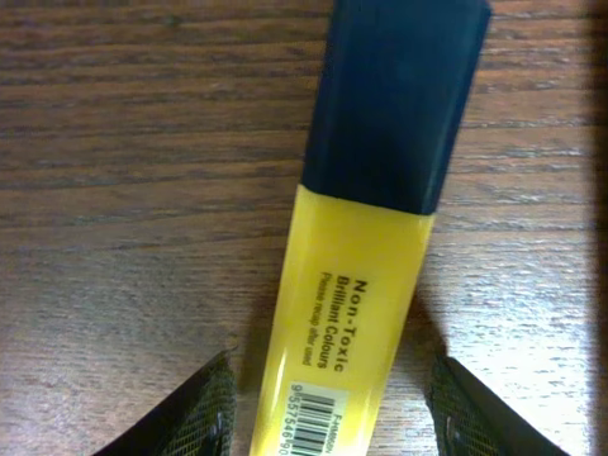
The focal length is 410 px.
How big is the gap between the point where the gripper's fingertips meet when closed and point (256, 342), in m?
0.020

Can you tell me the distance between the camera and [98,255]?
0.096m

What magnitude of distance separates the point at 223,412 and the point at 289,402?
1.7 centimetres

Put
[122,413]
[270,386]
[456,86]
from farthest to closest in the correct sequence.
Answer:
[122,413] → [270,386] → [456,86]

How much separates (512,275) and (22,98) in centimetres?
11.0

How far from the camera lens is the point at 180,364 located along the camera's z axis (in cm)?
10.2

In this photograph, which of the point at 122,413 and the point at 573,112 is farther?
the point at 122,413

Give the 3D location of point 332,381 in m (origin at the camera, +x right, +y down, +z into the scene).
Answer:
(0.006, 0.030, 0.079)

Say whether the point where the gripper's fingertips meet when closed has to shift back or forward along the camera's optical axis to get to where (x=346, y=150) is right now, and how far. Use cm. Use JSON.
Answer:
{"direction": "back", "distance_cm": 2.9}

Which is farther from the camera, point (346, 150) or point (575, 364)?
point (575, 364)

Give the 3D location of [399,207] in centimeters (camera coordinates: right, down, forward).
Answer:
(1.6, -0.3, 6.7)

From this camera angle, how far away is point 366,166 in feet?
0.217

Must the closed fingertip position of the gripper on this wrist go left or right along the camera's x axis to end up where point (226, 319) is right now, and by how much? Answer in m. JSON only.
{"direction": "left", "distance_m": 0.025}

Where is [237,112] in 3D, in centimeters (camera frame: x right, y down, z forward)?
(-1.3, -2.3, 8.4)

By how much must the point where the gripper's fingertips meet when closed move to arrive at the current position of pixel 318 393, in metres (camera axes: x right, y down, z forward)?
(-0.004, -0.002, -0.015)

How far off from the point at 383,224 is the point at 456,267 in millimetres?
30

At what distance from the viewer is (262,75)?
81 mm

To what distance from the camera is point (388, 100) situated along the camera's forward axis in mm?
63

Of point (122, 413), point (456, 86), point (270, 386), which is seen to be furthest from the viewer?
point (122, 413)

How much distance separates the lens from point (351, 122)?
0.211 feet

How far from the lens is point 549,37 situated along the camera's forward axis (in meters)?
0.074

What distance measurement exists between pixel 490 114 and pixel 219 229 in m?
0.061

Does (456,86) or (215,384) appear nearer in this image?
(456,86)

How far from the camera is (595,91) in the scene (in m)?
0.076

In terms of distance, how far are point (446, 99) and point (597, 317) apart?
0.215 ft

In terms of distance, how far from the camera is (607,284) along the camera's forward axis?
8.6 centimetres

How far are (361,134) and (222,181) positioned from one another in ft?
0.117
